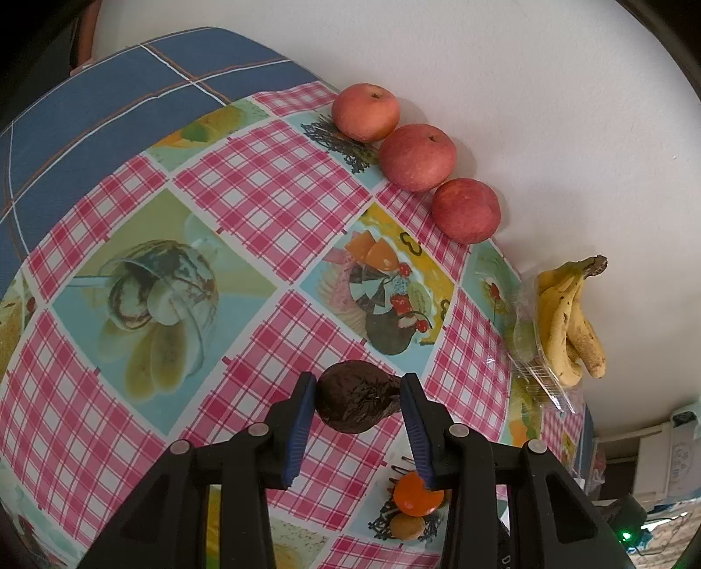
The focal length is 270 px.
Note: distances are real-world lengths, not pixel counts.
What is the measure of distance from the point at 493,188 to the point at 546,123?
12.2 cm

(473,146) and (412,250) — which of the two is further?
(473,146)

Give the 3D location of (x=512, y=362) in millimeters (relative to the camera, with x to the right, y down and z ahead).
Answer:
(194, 67, 288)

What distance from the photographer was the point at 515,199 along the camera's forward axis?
0.953ft

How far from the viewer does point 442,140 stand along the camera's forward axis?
0.728 feet

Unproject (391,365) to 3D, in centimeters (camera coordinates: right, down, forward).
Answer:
(2.6, 4.2, 19.3)

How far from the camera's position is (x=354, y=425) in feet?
0.365

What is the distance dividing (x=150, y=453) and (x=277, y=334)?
110 mm

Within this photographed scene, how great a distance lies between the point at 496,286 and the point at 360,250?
0.677 feet

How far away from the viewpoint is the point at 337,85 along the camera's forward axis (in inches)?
10.84

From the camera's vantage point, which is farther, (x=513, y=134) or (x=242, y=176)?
(x=513, y=134)

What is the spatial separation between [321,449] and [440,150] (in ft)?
0.901

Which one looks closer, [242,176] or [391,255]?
[242,176]

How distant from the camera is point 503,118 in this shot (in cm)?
22.5

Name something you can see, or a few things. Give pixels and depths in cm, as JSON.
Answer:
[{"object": "dark wrinkled fruit", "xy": [356, 396], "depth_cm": 11.1}, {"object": "table", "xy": [272, 184], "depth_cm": 18.4}]

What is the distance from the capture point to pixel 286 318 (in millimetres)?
166

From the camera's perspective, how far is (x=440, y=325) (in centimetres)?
23.1

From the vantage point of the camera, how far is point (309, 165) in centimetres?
20.7
